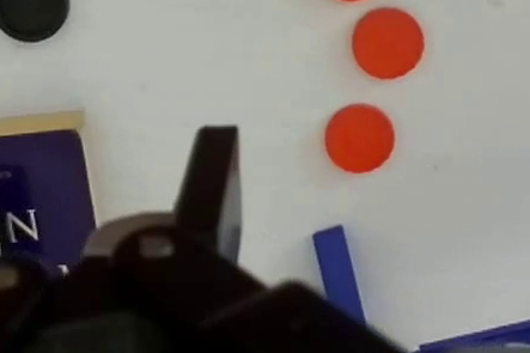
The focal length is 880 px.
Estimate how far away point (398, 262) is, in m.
0.417
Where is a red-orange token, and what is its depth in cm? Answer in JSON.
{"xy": [360, 129], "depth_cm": 39.9}
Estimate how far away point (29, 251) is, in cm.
37.1
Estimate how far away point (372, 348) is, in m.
0.088
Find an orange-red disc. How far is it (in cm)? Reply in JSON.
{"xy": [387, 34], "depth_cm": 38.9}
